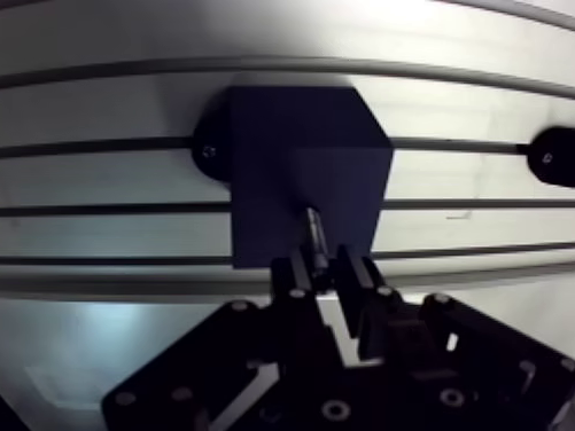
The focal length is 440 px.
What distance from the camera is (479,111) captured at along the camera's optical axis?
266mm

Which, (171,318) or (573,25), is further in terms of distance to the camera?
(171,318)

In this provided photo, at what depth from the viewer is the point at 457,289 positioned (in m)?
0.357

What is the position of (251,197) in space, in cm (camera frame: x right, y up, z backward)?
(-1.6, 0.8, -20.0)

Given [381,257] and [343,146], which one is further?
[381,257]

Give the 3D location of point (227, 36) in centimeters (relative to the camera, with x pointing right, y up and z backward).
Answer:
(-3.0, 9.6, -22.0)

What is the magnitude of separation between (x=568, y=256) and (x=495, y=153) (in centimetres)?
18.2

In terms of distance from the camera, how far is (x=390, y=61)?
24.0 cm

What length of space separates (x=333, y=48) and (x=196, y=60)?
0.250 ft

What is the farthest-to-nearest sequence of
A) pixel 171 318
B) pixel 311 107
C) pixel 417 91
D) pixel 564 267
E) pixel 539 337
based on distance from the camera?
pixel 539 337
pixel 564 267
pixel 171 318
pixel 417 91
pixel 311 107

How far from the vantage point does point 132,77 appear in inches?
8.97

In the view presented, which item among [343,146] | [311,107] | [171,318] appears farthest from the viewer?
[171,318]

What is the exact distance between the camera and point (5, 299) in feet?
1.014

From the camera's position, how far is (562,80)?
25.5cm

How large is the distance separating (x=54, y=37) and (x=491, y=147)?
0.960 feet

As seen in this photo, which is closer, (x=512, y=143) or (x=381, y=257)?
(x=512, y=143)

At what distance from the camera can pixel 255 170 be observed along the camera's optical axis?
7.56 inches

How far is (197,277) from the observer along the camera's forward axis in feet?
1.098

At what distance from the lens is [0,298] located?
308 mm

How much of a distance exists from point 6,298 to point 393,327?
0.328 m

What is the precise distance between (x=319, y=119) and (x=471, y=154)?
0.136 m

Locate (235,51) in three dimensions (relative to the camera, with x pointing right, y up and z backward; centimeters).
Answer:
(-2.7, 8.9, -22.6)

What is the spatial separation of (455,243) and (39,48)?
326mm
